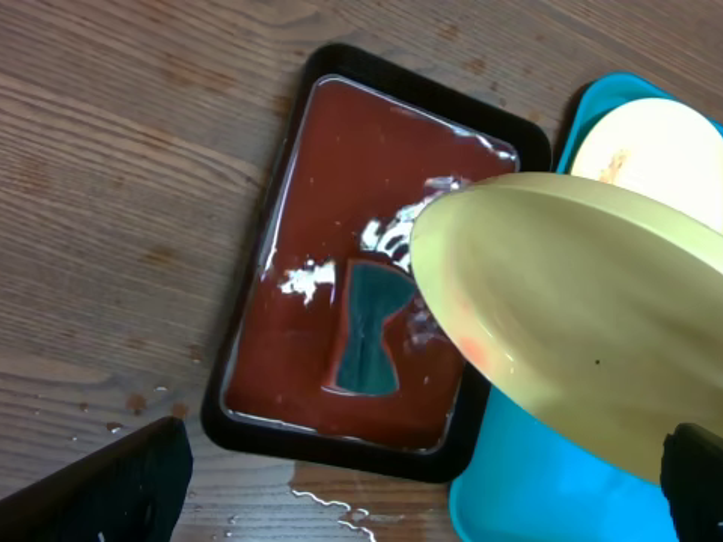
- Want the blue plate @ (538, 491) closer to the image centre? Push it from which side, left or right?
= right
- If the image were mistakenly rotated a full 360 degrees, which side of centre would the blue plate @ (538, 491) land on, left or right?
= right
